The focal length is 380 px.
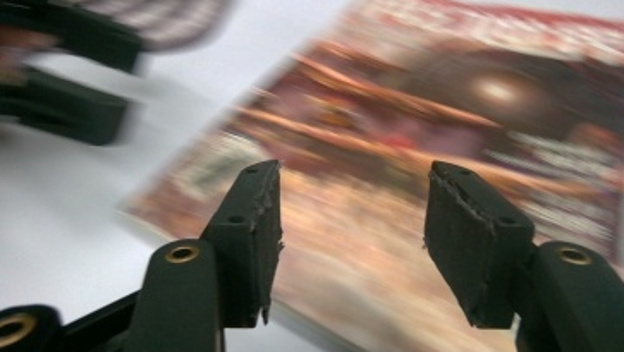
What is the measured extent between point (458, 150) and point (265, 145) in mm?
92

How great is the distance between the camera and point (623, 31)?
0.25m

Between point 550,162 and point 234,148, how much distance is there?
14.8 centimetres

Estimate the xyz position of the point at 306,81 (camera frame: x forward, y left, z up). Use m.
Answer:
(0.218, 0.003, 0.055)

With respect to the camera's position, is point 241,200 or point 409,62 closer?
point 241,200

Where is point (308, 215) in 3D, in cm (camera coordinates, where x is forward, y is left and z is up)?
(15.4, 0.1, -1.6)

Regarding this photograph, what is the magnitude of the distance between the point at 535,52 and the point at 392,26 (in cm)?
9.1

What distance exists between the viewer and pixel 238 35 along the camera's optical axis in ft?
0.89

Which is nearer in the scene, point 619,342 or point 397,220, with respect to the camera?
point 619,342

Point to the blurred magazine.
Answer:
(492, 145)

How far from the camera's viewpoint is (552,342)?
0.06 metres

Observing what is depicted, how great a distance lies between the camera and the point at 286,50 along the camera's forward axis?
253mm

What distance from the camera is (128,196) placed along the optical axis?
176 mm

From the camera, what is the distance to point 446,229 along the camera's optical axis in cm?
9.1

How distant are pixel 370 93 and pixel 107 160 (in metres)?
0.14

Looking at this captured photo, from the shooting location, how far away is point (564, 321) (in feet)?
0.18

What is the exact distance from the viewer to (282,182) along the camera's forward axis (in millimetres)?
168
